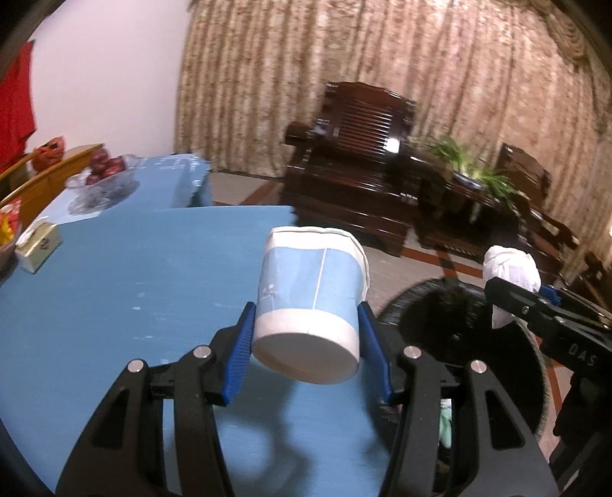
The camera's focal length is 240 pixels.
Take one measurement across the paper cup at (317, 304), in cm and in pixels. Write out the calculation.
Real size: about 4.4 cm
Opposite edges: (257, 297), (357, 310)
Size in pixels = sqrt((357 - 257)^2 + (310 - 297)^2) = 101 px
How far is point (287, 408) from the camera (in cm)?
19.7
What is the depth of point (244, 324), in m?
0.090
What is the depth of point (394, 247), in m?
1.342
